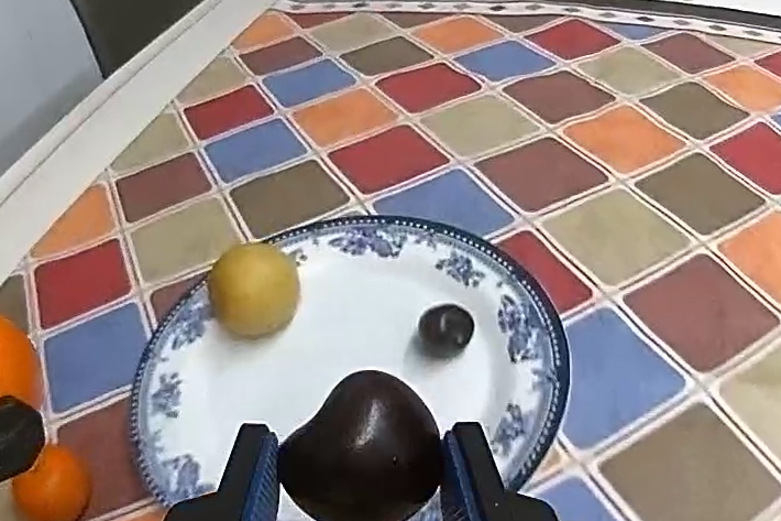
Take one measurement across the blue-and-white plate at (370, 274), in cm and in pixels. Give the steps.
True size ≈ 22.0 cm
Edge pixels: (139, 365), (567, 344)
Size in pixels = √((567 - 139)² + (365 - 344)²) = 429 px
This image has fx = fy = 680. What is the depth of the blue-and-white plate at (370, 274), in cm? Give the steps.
Distance = focal length · true size / size in pixels = 680 · 22.0 / 429 = 34.9 cm
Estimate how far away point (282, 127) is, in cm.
52.9
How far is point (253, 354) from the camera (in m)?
0.356
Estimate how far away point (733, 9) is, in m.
0.600
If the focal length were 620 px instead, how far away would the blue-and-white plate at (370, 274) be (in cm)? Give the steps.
Distance = focal length · true size / size in pixels = 620 · 22.0 / 429 = 31.8 cm
